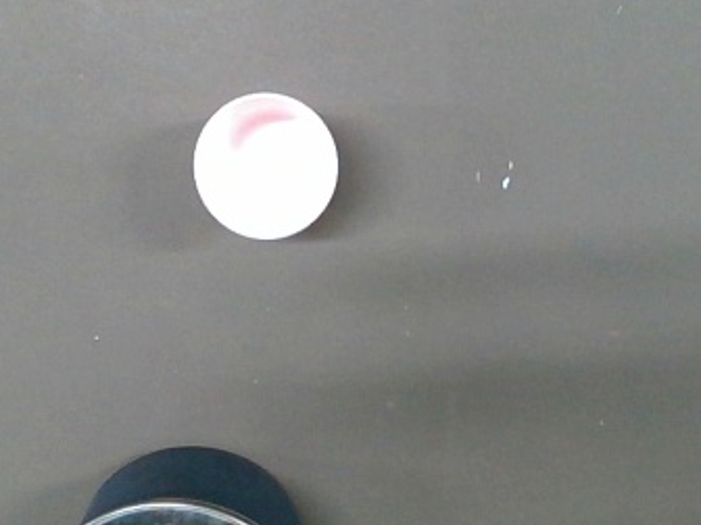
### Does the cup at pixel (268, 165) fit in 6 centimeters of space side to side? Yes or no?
no

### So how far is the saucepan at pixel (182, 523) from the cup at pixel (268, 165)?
about 23.2 centimeters

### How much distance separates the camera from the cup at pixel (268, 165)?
about 45.5 centimeters

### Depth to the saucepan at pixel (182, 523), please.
about 51.4 centimeters

